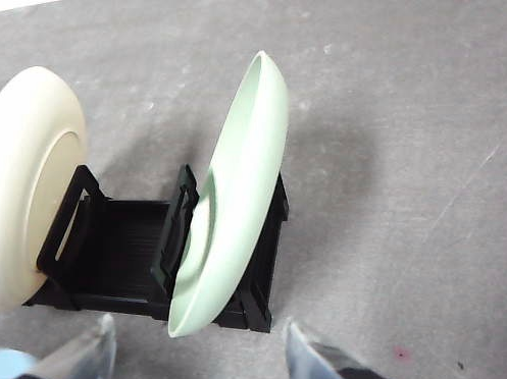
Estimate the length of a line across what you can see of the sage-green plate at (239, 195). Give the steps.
Real span ≈ 15.9 cm
Opposite edges: (189, 333), (279, 70)
Span in pixels = √((279 − 189)² + (333 − 70)²) = 278 px
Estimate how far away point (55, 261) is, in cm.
38.3
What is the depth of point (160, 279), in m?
0.353
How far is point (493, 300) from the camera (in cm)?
32.3
